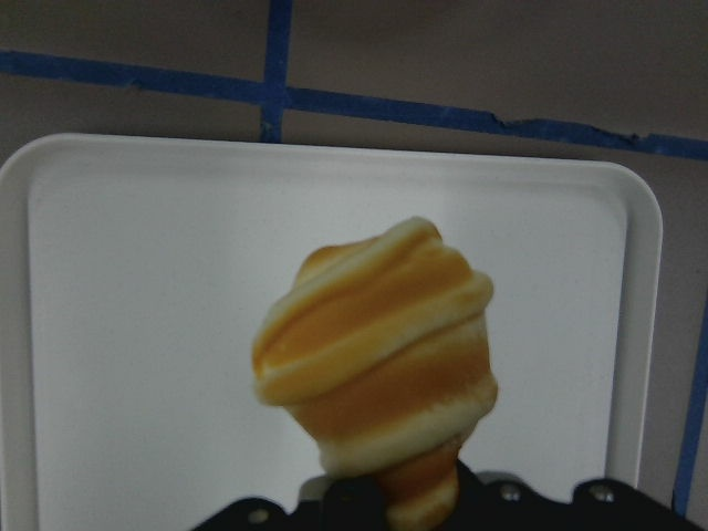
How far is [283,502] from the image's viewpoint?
0.838 ft

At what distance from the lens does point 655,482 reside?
28.1 cm

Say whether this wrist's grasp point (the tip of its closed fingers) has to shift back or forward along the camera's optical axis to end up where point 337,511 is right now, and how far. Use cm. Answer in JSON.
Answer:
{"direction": "back", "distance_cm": 5.3}

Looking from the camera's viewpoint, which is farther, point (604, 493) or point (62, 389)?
point (62, 389)

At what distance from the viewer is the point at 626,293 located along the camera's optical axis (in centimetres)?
26.6

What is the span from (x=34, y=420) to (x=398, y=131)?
218 millimetres

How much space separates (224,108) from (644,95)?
0.677 feet

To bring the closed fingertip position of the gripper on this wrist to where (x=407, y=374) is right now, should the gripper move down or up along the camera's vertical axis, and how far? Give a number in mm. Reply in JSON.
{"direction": "up", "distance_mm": 36}

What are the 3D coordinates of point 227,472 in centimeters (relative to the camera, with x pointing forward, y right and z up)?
(25.0, -6.5, -10.3)

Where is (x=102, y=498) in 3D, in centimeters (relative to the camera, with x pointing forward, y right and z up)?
(24.4, -12.4, -11.4)

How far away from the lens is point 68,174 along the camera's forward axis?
0.23m

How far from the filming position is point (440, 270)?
0.12 m

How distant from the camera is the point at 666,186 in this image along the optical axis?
0.26m

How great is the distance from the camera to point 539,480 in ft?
0.89

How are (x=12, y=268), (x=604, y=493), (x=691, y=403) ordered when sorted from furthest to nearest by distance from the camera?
1. (x=691, y=403)
2. (x=12, y=268)
3. (x=604, y=493)

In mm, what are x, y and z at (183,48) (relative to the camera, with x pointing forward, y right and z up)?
(228, -79, 96)

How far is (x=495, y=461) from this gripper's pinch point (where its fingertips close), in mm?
130

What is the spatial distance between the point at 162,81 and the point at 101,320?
0.368 feet

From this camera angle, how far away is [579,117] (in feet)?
0.83

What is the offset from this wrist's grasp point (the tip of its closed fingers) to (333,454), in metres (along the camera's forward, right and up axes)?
(-0.048, -0.017, 0.018)

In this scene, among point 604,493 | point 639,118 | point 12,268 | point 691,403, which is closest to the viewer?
point 604,493

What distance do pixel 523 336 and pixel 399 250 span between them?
0.554ft

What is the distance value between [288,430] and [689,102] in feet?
0.86

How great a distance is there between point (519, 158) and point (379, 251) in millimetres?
158

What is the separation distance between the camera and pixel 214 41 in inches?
9.02

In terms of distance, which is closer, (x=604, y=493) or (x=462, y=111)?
(x=604, y=493)

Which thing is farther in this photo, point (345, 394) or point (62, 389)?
point (62, 389)
